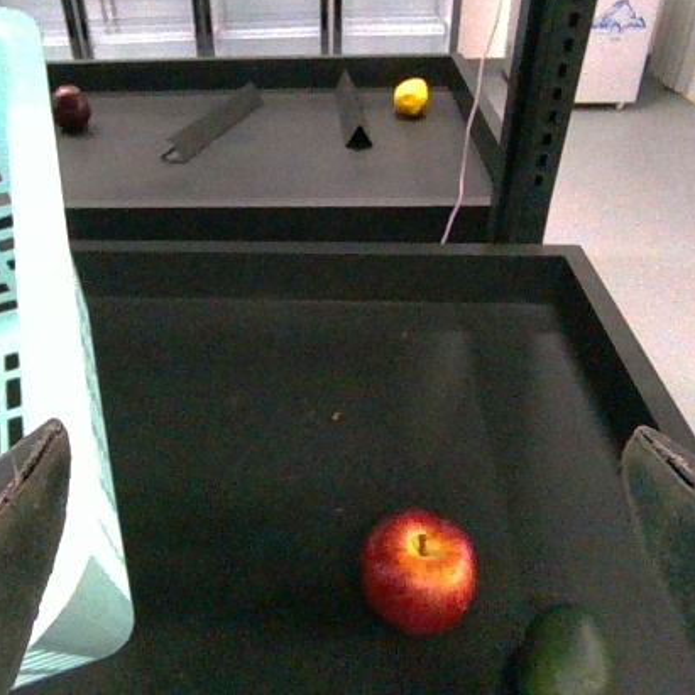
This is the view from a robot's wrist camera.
Operator: how wide the red apple is? Give it in centimeters.
Robot: 8.1
Operator: Is the dark post or the red apple the nearer one?
Robot: red apple
Operator: What's the camera depth reading for the yellow fruit at x=410, y=97? Give it in centimeters.
Robot: 134.9
Operator: How much distance separates the camera from the dark green fruit at x=565, y=653? Give it in centimeters.
Robot: 42.7
